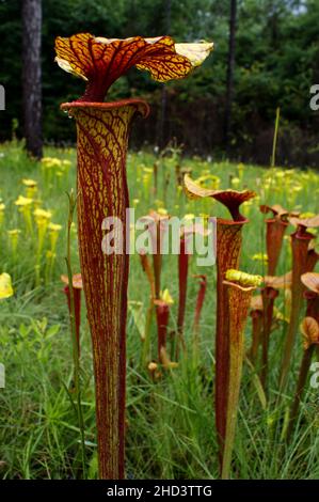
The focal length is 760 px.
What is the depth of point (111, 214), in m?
0.877
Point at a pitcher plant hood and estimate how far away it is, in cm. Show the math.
Pixel: (125, 57)
Endpoints: (57, 61), (209, 52)
Span in the image = sqrt((209 - 57)**2 + (61 - 52)**2) = 152 px
Physical span ~ 17.0 cm
Distance from the camera = focal length * physical span / span in the image = 760 * 17.0 / 152 = 85.0 cm
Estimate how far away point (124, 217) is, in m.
0.889
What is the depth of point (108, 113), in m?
0.862
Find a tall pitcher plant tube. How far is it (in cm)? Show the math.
Pixel: (110, 203)
Endpoints: (100, 475), (116, 40)
Span in the image = sqrt((116 - 100)**2 + (475 - 40)**2) = 435 px
Physical span ~ 50.0 cm
Distance from the camera = focal length * physical span / span in the image = 760 * 50.0 / 435 = 87.4 cm
